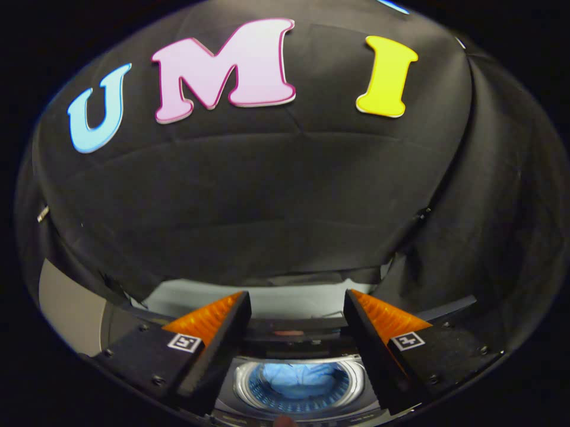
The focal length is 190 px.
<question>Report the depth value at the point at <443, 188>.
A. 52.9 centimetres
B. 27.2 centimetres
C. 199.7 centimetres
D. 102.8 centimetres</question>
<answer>A</answer>
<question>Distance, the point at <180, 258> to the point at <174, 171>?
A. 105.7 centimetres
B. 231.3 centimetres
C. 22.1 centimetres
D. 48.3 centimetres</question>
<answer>D</answer>
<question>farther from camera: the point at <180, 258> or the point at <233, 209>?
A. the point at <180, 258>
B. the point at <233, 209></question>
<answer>A</answer>
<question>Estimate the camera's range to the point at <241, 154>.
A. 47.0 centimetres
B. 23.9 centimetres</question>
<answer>A</answer>
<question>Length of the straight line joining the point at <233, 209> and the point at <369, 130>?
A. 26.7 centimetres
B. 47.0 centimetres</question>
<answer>B</answer>
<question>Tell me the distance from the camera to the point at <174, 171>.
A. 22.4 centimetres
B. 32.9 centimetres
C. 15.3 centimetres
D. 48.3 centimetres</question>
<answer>D</answer>
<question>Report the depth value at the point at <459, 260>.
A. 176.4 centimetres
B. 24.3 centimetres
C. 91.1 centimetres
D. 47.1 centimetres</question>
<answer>D</answer>
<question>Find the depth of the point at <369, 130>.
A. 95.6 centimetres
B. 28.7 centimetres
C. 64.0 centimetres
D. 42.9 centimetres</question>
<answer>D</answer>
